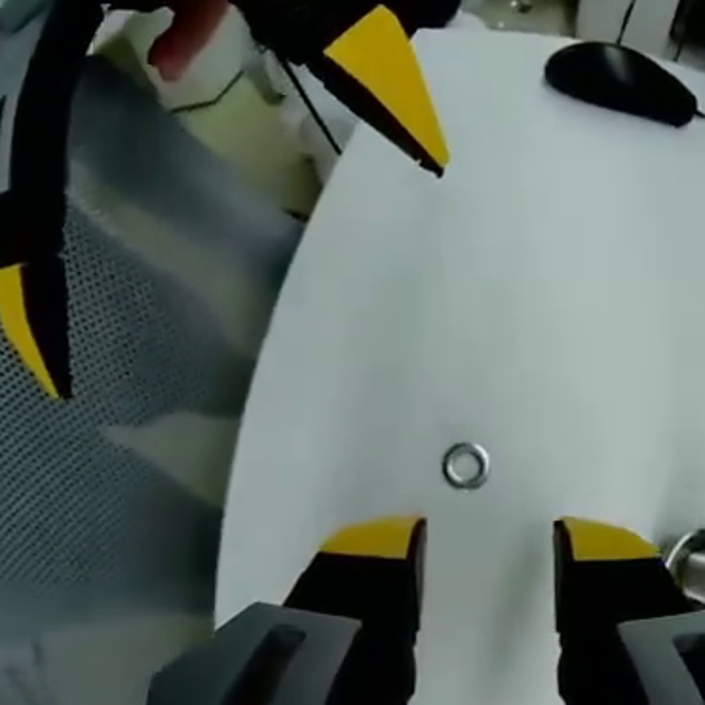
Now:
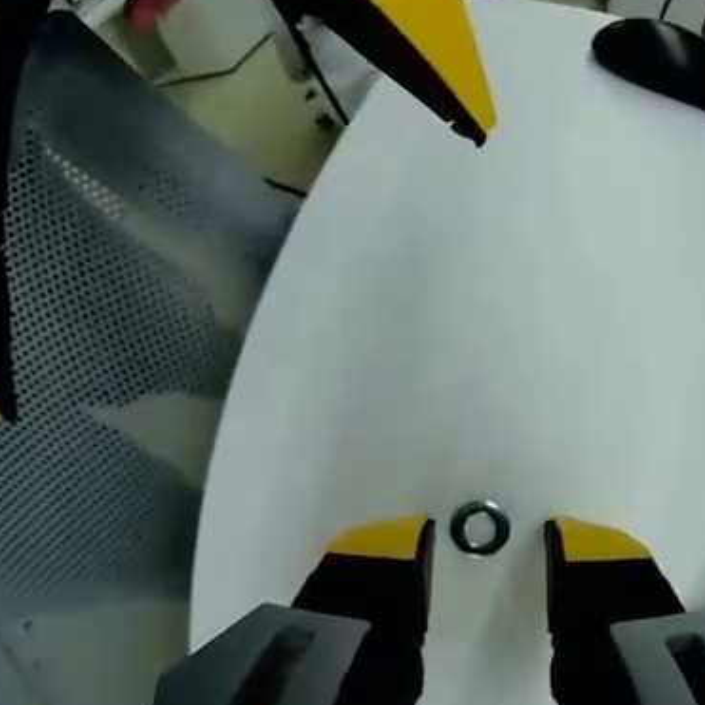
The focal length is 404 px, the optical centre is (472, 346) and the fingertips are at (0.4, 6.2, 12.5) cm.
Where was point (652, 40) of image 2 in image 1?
[598, 61]
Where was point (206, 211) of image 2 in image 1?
[226, 236]
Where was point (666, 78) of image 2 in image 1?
[611, 94]
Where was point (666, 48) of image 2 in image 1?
[610, 67]
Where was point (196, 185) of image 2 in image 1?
[217, 213]
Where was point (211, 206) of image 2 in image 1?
[230, 231]
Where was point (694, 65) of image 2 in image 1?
[635, 80]
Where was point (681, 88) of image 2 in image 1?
[626, 101]
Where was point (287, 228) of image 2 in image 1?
[294, 249]
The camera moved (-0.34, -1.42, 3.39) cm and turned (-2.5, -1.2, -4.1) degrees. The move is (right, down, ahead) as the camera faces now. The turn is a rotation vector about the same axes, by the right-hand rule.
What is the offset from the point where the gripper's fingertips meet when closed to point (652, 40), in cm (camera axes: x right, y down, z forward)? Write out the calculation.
Match in image 1: (598, 61)
Lens distortion: too large to triangulate
Depth by eye ≈ 16.8 cm
Right of the camera ≈ 10.6 cm
Down from the camera ≈ -17.9 cm
Offset = (right, down, depth) − fingertips = (10.6, -17.9, 16.8) − (0.4, 6.2, 12.5) = (10.2, -24.1, 4.3) cm
Is that point where the fingertips would close? no
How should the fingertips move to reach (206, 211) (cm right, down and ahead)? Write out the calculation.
Match in image 1: (226, 236)
Lens distortion: too large to triangulate
Depth by eye ≈ 13.9 cm
Right of the camera ≈ -11.4 cm
Down from the camera ≈ -5.8 cm
Offset = (right, down, depth) − fingertips = (-11.4, -5.8, 13.9) − (0.4, 6.2, 12.5) = (-11.8, -12.0, 1.4) cm
Is that point where the fingertips would close? no
